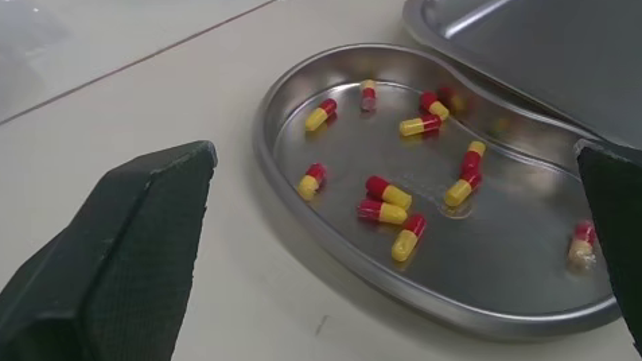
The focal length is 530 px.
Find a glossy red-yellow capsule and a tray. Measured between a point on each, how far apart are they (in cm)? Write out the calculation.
Glossy red-yellow capsule: at (370, 210), depth ≈ 21.8 cm
Tray: at (487, 271), depth ≈ 20.1 cm
Difference across the image ≈ 4.8 cm
Depth difference = 21.8 - 20.1 = 1.7 cm
Straight-line distance = √(difference across the image² + depth difference²) = √(4.8² + 1.7²) = 5.1 cm
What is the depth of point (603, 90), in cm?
28.3
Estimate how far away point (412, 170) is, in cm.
24.1
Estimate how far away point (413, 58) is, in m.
0.27
